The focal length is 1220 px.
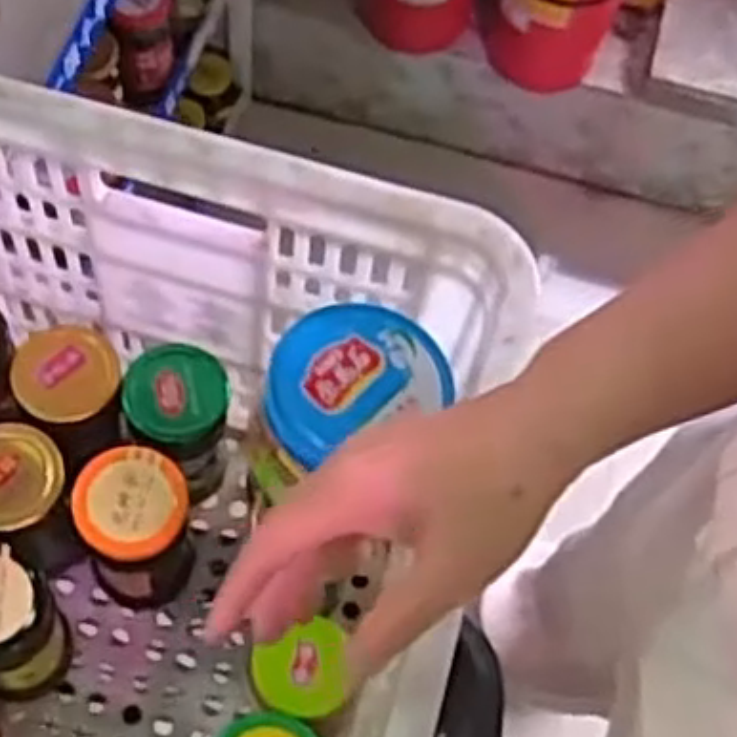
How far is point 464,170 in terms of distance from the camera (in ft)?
5.04

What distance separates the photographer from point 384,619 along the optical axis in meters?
0.44

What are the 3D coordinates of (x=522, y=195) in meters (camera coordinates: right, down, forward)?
(0.192, -0.220, 1.565)

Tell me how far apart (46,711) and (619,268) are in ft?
3.60

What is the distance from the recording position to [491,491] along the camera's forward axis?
43.4cm

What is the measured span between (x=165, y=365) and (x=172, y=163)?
6.65 inches

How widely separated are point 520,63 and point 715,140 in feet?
0.76

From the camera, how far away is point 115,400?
714 millimetres

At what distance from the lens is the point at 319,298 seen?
0.67 meters

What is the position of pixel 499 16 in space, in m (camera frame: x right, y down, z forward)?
(0.146, -0.399, 1.388)

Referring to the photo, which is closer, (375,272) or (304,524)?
(304,524)

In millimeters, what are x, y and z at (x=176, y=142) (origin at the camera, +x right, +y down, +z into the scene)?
(-94, -110, 582)

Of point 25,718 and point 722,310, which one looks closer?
point 722,310

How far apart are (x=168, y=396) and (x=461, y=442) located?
319 millimetres

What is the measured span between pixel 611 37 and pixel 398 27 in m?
0.24

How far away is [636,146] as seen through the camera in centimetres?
146.9

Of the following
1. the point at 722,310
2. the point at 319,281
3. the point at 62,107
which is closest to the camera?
the point at 722,310

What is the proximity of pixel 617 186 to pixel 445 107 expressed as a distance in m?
0.24

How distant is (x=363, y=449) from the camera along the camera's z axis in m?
0.44

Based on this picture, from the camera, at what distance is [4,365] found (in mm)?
721

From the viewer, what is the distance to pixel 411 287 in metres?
0.64

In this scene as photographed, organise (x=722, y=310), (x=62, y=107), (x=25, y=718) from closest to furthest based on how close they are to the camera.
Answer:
(x=722, y=310) → (x=62, y=107) → (x=25, y=718)
